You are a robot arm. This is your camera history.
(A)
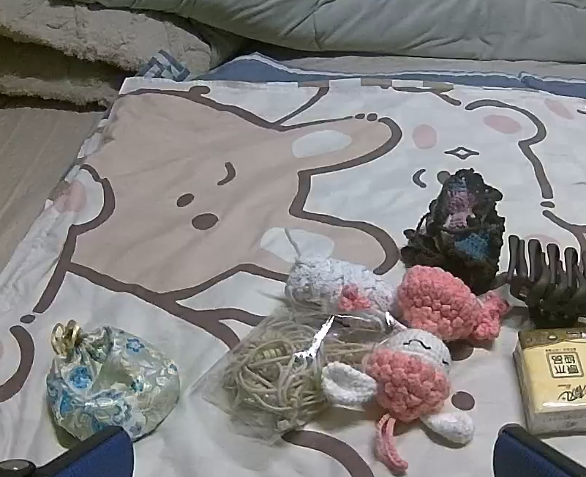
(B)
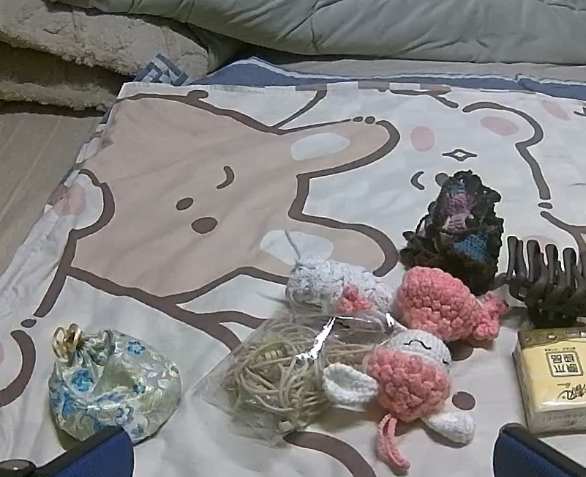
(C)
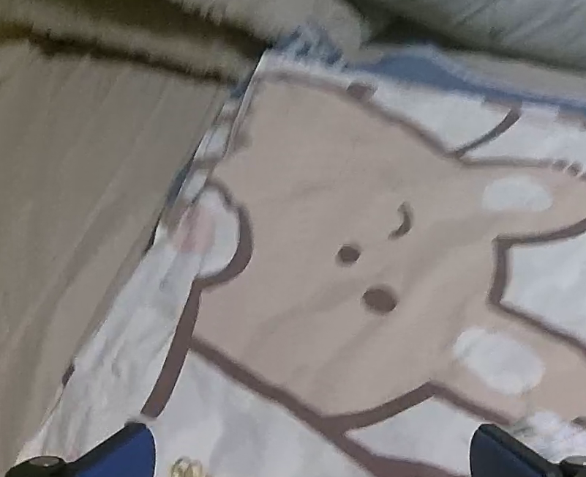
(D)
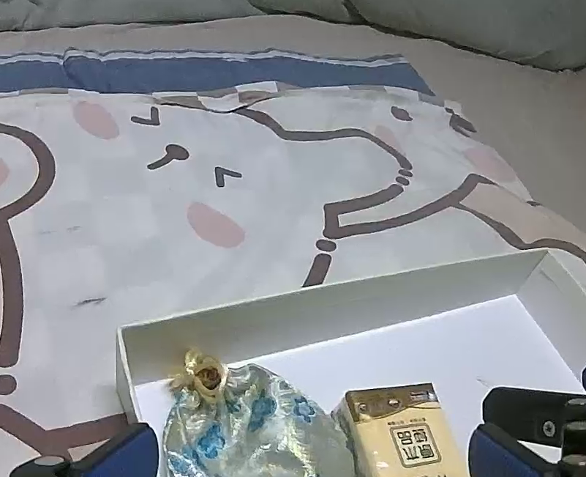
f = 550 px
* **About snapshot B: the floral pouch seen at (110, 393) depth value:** 0.335 m
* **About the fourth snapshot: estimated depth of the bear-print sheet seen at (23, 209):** 0.318 m
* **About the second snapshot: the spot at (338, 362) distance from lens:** 0.339 m
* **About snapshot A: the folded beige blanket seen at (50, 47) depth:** 0.747 m
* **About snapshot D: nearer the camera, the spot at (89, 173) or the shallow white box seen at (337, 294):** the shallow white box seen at (337, 294)
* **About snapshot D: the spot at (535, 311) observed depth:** 0.394 m
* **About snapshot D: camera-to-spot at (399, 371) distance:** 0.319 m
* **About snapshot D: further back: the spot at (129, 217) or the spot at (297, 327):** the spot at (129, 217)
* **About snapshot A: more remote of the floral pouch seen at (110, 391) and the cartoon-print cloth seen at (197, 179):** the cartoon-print cloth
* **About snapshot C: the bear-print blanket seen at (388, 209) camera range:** 0.449 m
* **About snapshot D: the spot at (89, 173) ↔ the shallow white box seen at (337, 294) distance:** 0.193 m
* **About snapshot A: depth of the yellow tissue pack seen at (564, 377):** 0.314 m
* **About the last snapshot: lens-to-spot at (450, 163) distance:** 0.507 m
